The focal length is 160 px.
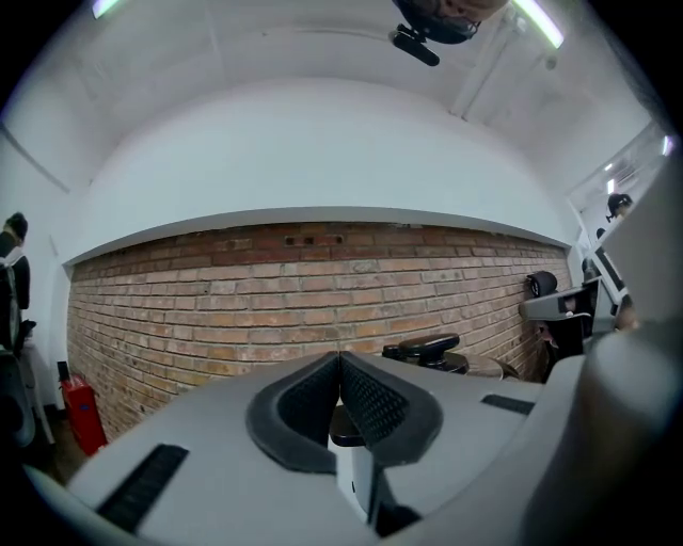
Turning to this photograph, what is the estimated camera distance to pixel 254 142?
0.562 meters

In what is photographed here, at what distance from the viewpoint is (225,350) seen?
47.3 cm

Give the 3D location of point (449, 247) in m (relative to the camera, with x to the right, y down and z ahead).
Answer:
(0.537, -0.120, 0.676)

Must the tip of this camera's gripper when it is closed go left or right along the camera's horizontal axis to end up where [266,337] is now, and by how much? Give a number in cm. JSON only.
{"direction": "left", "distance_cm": 24.9}

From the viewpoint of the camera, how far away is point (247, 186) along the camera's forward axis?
1.625 feet

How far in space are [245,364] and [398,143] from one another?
45.53 inches

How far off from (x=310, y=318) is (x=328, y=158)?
61.5cm

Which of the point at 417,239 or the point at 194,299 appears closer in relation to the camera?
the point at 194,299

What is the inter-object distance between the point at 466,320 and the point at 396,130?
1033 mm

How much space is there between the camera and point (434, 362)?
18.5 centimetres

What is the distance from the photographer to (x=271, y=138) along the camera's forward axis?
22.73 inches

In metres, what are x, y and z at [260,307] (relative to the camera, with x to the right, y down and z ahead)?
(-0.267, 0.122, 0.531)

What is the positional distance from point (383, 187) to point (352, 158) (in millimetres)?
186

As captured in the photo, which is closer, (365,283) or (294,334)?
(294,334)

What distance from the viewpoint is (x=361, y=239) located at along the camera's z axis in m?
0.641

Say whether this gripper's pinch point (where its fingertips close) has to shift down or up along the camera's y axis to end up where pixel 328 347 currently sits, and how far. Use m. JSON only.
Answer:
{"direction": "down", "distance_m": 0.196}

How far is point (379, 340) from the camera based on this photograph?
532mm

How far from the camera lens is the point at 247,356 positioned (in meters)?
0.477

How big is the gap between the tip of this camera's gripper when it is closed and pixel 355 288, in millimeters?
476

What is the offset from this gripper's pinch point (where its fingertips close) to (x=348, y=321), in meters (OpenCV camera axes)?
(0.031, 0.115, 0.434)

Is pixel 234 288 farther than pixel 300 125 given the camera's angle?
No

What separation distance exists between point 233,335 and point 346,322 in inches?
15.89

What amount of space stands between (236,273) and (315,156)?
0.555m

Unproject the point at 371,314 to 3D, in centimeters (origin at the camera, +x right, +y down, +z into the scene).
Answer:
(12.3, 14.7, 55.8)

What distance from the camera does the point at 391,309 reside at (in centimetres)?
56.8
